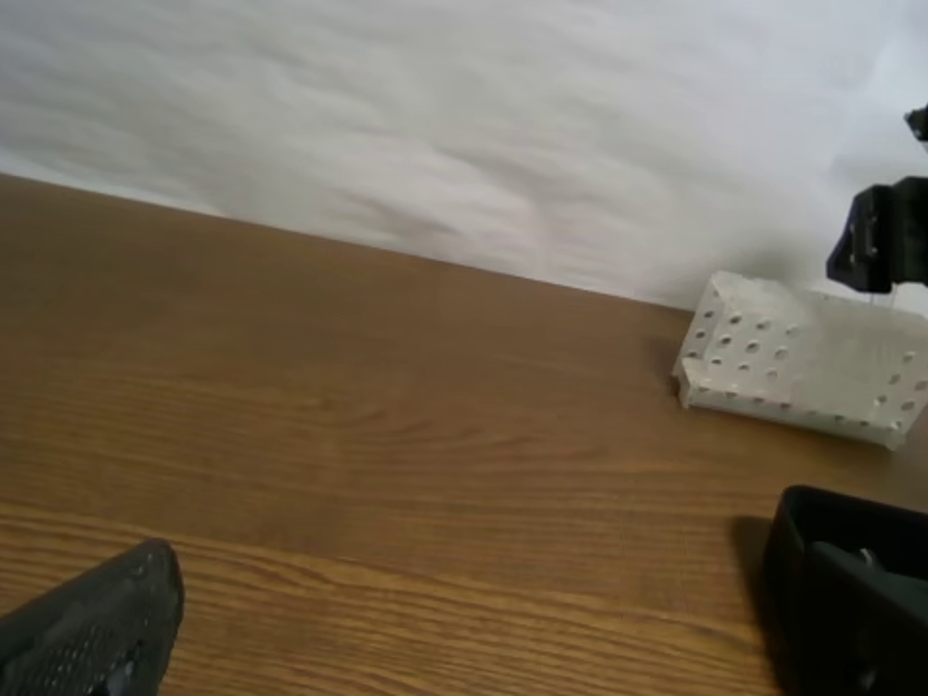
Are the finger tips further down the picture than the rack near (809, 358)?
yes
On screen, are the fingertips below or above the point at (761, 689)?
above
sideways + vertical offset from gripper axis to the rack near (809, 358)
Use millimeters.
219mm right; 138mm down
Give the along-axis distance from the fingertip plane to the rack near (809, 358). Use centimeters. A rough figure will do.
35cm
